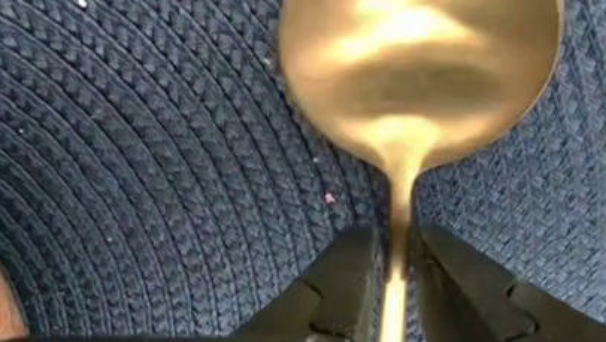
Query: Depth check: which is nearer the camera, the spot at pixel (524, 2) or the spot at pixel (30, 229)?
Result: Between the spot at pixel (524, 2) and the spot at pixel (30, 229), the one more in the foreground is the spot at pixel (524, 2).
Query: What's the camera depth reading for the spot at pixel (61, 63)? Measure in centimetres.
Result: Relative to the camera, the spot at pixel (61, 63) sits at a depth of 11.4 centimetres.
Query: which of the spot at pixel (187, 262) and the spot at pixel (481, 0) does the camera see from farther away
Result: Seen from the camera, of the spot at pixel (187, 262) and the spot at pixel (481, 0) the further one is the spot at pixel (187, 262).
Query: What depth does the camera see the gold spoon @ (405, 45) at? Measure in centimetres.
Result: Relative to the camera, the gold spoon @ (405, 45) sits at a depth of 9.9 centimetres.
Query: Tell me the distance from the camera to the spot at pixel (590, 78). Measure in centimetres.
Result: In this image, the depth of the spot at pixel (590, 78) is roughly 10.1 centimetres.
